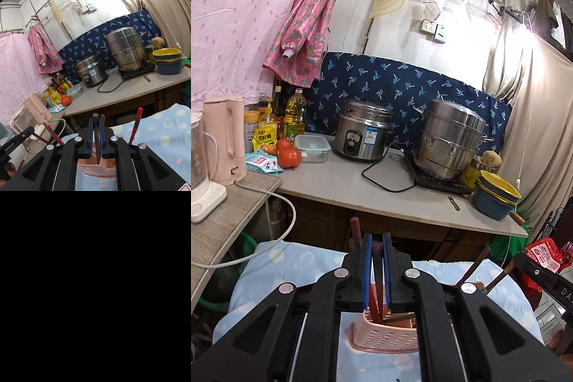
- nearer to lens (the surface at <392, 195> / the pink perforated plastic utensil basket at <386, 335>): The pink perforated plastic utensil basket at <386, 335>
- the surface at <240, 87> range from camera: 52.9 cm
- the surface at <414, 157> depth value: 80.7 cm
